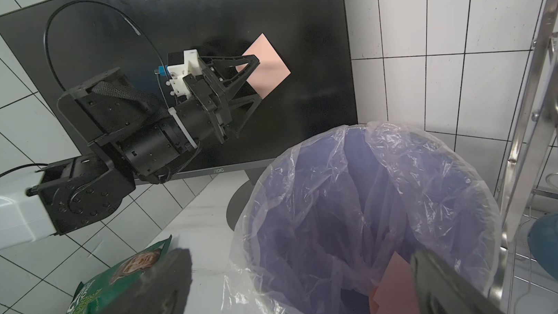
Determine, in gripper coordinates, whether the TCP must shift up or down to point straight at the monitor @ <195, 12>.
up
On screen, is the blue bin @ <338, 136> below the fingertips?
no
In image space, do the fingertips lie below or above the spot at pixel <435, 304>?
above
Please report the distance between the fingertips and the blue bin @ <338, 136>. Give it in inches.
10.2 in
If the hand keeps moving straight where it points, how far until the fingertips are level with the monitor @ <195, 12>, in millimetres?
353 mm
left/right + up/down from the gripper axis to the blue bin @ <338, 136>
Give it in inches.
right: 2.0 in and down: 3.0 in
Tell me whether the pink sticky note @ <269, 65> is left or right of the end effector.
left
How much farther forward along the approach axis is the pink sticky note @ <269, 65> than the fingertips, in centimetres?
34.1 cm
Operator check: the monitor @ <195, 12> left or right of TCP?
left
